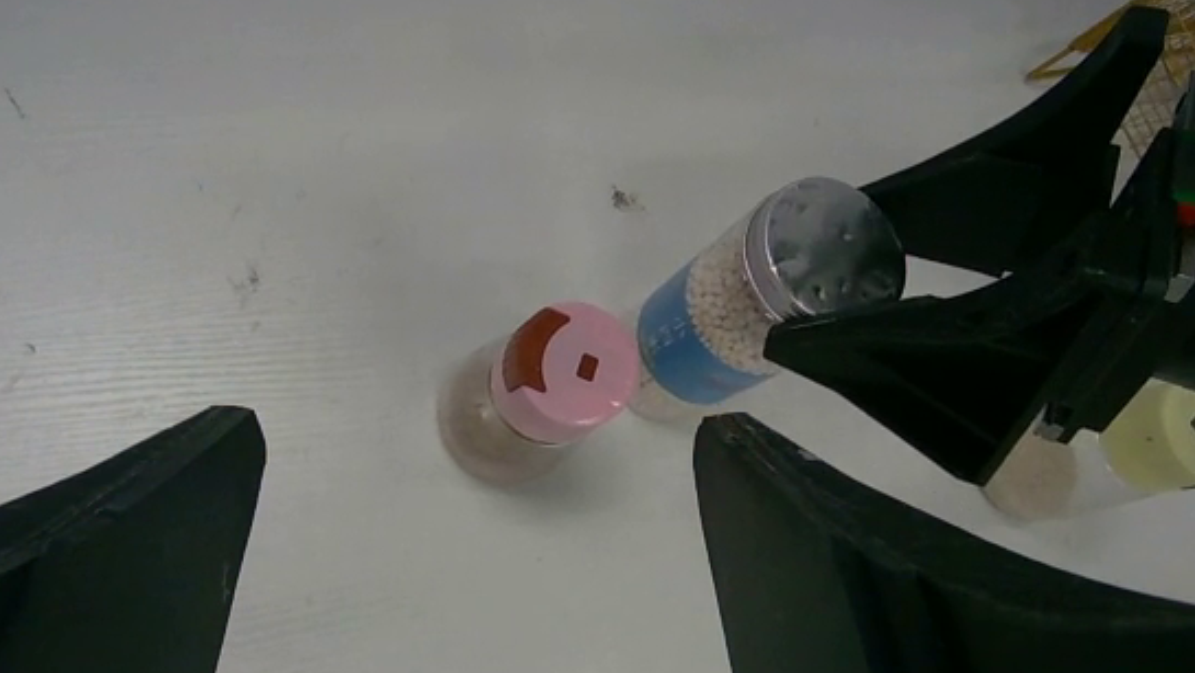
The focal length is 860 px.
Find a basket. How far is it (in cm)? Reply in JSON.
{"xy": [1189, 47], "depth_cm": 56.9}
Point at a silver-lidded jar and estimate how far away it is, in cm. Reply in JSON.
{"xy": [814, 251], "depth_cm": 28.9}
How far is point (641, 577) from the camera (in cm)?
39.2
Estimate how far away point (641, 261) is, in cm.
44.0
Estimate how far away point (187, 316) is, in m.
0.374
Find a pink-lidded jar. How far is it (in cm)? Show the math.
Pixel: (522, 402)
Endpoints: (495, 340), (579, 441)
Span in the image = sqrt((579 - 495)^2 + (441 - 340)^2) = 131 px
True span: about 4.8 cm
Depth = focal length * true span / span in the image = 860 * 4.8 / 131 = 31.5 cm
